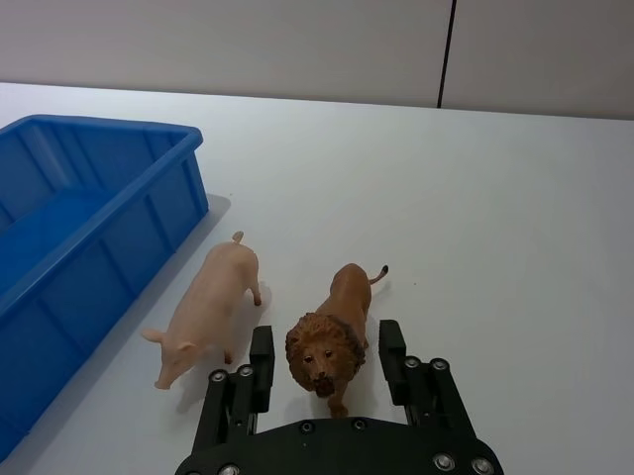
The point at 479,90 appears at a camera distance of 447 millimetres.
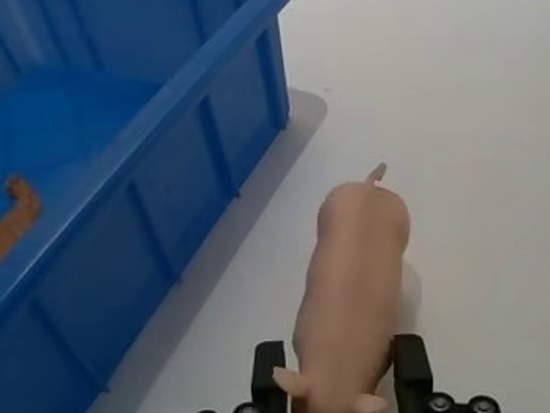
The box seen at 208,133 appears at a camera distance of 231 millimetres.
